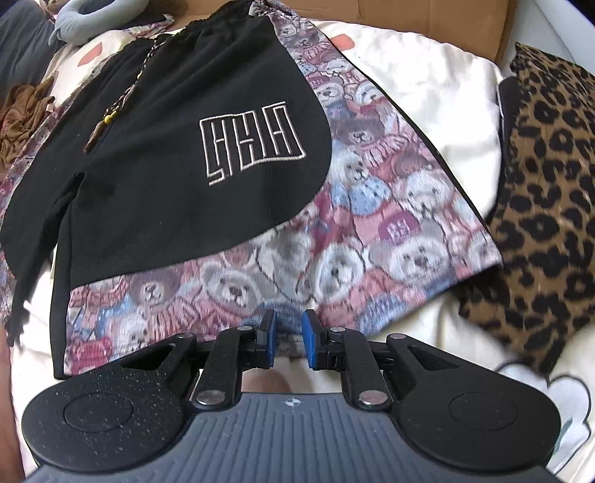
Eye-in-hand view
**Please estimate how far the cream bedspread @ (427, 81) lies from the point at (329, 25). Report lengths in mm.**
206 millimeters.

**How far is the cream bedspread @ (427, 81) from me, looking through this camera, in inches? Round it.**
9 inches.

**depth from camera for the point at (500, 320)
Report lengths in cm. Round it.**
12 centimeters.

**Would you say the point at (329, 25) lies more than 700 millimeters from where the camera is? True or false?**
False.

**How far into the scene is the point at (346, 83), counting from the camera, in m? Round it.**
0.24 meters.

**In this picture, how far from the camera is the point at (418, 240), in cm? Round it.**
16 centimeters.

